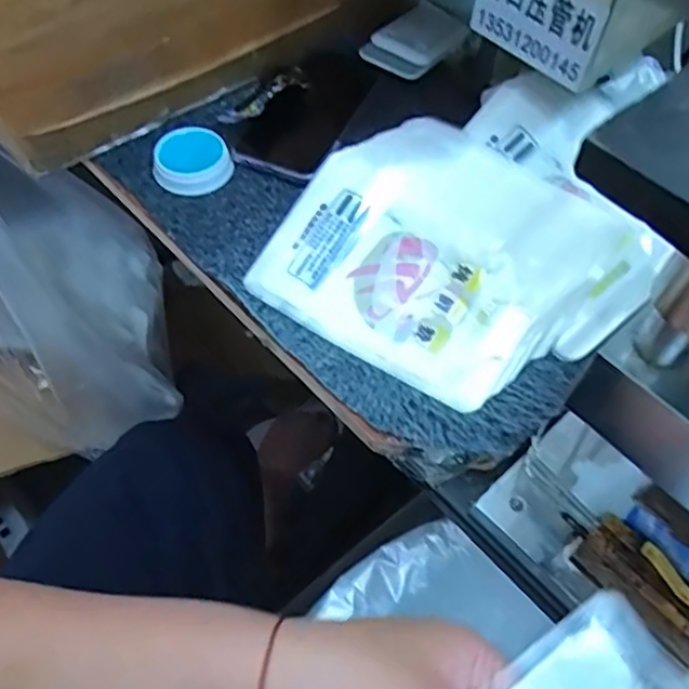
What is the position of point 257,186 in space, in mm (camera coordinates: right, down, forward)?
(-69, -126, 533)

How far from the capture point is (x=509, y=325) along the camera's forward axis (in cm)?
45.2

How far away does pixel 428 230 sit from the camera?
1.580ft

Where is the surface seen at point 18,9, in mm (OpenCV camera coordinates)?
(-216, -222, 444)

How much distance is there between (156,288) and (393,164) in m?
0.443

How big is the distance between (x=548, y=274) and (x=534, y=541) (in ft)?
0.595

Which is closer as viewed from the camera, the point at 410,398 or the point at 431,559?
the point at 410,398

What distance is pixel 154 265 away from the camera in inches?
32.71

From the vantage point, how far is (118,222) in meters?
0.787

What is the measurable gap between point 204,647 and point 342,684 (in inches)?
2.51

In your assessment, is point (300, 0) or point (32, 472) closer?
point (300, 0)

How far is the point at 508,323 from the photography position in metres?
0.453

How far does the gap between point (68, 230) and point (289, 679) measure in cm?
62.9

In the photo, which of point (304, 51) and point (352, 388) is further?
point (304, 51)

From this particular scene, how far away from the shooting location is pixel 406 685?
11.15 inches

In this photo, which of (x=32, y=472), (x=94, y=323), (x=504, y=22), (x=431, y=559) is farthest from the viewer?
(x=94, y=323)

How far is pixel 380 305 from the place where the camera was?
46.9cm

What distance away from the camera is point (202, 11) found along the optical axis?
20.19 inches

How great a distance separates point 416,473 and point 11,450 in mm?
534

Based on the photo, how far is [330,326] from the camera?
0.460 meters

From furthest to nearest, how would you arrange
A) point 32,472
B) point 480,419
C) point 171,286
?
point 171,286 > point 32,472 > point 480,419

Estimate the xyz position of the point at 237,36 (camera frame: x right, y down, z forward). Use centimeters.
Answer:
(-8.7, -25.0, 54.4)

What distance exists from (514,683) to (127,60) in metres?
0.486
